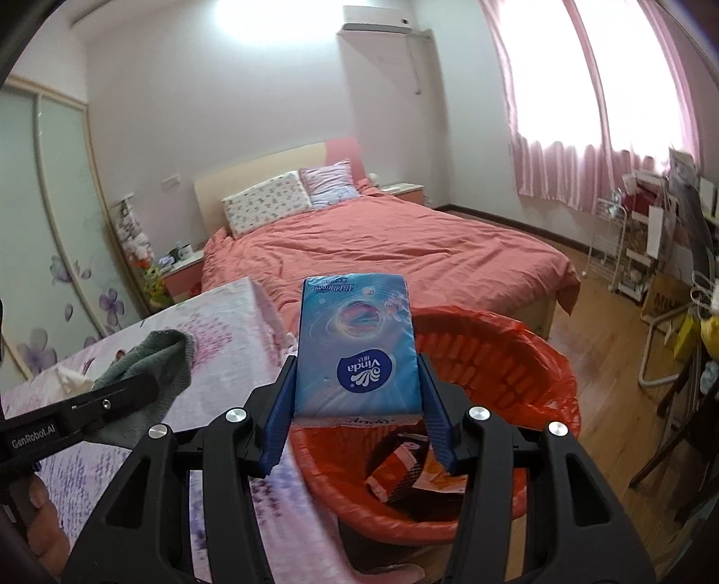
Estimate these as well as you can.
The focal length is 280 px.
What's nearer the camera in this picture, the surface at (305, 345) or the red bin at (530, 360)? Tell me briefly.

I'd say the surface at (305, 345).

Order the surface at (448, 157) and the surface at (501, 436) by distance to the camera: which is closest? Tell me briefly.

Closer: the surface at (501, 436)

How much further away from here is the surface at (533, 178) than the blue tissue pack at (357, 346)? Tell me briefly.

My estimate is 176 centimeters.

